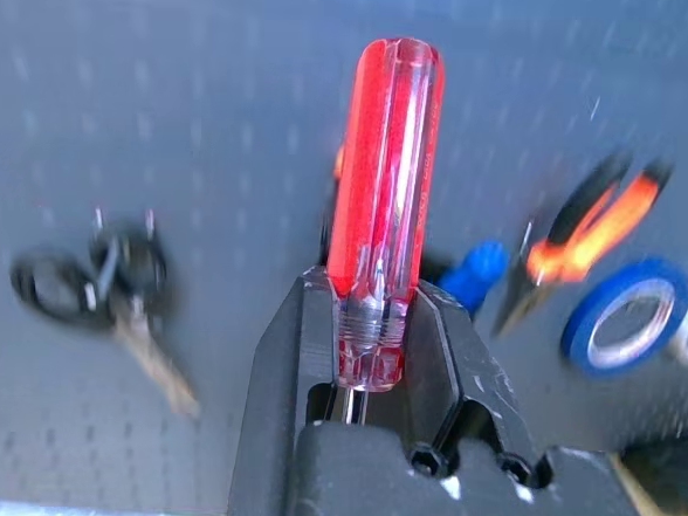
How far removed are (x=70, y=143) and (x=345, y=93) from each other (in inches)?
5.31

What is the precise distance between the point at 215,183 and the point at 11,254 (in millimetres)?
109

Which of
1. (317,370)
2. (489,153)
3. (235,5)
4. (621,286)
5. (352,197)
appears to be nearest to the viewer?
(317,370)

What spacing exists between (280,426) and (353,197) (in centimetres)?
6.3

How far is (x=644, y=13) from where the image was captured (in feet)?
0.862

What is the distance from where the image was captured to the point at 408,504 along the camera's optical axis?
5.3 centimetres

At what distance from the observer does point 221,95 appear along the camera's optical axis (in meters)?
0.224

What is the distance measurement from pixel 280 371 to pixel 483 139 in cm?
23.3

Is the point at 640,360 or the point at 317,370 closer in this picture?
the point at 317,370

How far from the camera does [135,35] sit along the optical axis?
7.97 inches

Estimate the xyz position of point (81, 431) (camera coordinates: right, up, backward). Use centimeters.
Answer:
(-17.3, -11.4, -29.8)

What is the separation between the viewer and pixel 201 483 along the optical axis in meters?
0.351

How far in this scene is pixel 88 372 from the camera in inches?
10.93

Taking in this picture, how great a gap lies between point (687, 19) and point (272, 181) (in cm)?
25.7

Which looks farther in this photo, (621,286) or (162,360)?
(621,286)

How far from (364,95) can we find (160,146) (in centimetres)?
14.6

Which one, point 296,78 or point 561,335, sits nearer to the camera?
point 296,78

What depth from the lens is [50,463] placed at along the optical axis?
30.4 centimetres

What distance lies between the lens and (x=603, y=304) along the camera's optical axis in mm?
363

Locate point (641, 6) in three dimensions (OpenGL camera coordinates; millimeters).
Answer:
(165, 140, -260)

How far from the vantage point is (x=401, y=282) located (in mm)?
114

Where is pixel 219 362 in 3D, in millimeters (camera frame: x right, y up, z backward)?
(-81, -68, -299)

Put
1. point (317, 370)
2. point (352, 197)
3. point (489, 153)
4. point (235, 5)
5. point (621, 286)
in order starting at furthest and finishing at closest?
point (621, 286) > point (489, 153) > point (235, 5) > point (352, 197) > point (317, 370)
